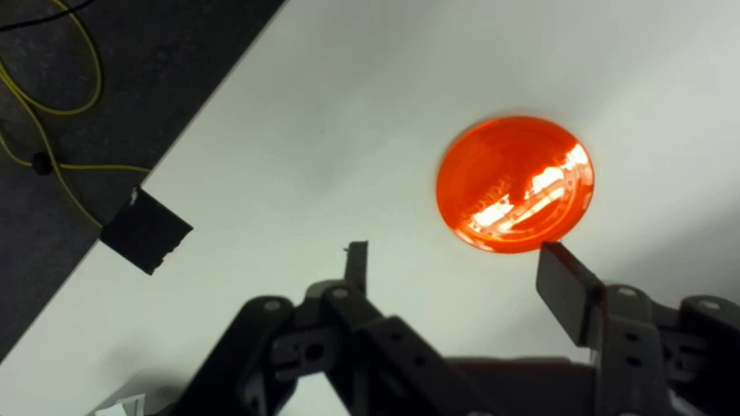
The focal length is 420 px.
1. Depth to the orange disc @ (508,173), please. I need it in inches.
About 7.6 inches from the camera.
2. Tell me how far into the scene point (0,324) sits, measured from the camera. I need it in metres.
I'd say 1.555 metres.
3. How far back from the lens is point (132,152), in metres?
Roughly 1.165 metres.
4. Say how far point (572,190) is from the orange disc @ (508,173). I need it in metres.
That's roughly 0.030 metres.
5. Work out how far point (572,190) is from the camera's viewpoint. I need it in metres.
Depth: 0.193 metres.
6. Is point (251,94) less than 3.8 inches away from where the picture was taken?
No
